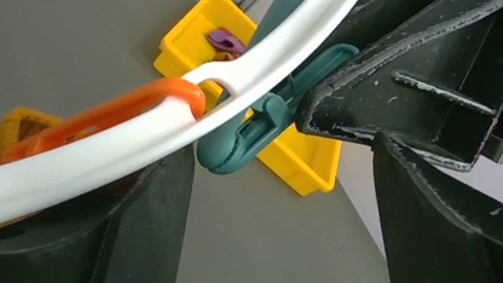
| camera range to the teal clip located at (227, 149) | 5.2 in |
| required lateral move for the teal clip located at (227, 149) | left |
